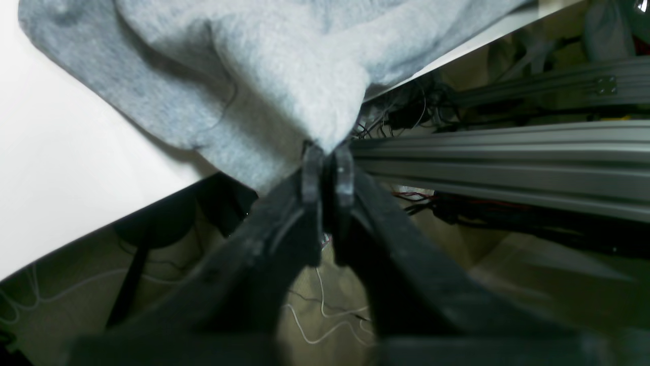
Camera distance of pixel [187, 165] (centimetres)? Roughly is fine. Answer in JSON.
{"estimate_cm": 22}

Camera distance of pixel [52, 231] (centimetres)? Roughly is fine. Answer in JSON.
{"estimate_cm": 19}

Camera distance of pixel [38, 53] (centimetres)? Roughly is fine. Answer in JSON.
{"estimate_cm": 18}

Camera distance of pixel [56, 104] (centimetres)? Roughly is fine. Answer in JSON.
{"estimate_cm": 18}

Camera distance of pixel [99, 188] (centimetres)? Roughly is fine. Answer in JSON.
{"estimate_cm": 20}

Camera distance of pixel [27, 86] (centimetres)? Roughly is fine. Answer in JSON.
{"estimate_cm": 17}

